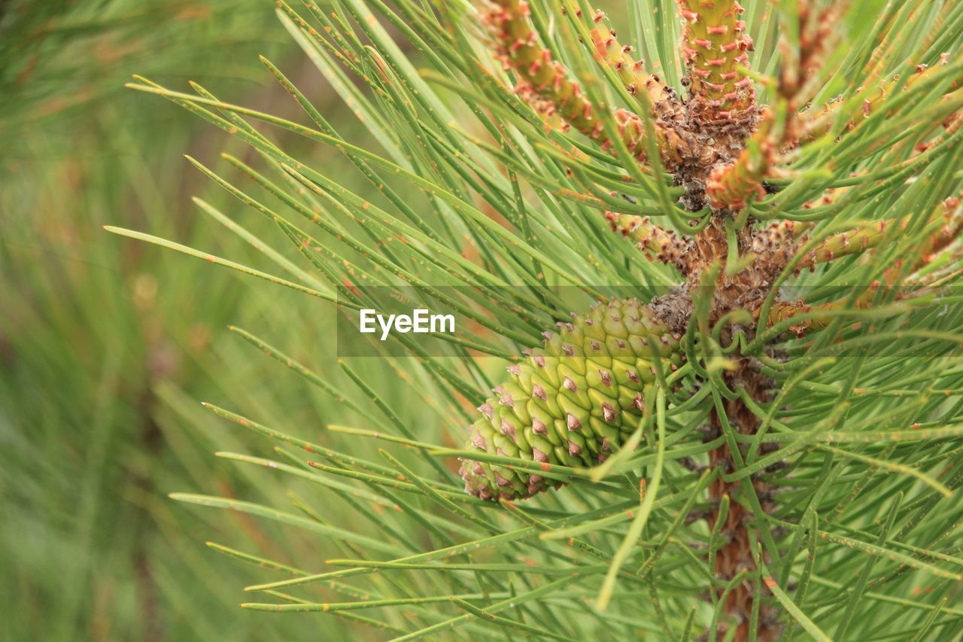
Compute the depth of the green pine cone at pixel (569, 397) in camera coordinates.
37.1cm
Compute the depth of the spot at (607, 435) in camera coordinates.
37.3cm
Compute the depth of the spot at (838, 285) in camera coordinates.
37.5cm
